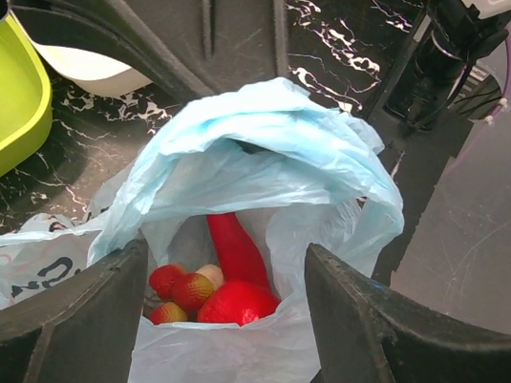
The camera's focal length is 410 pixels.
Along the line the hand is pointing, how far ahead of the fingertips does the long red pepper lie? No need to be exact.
approximately 14 cm

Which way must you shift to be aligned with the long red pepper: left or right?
right

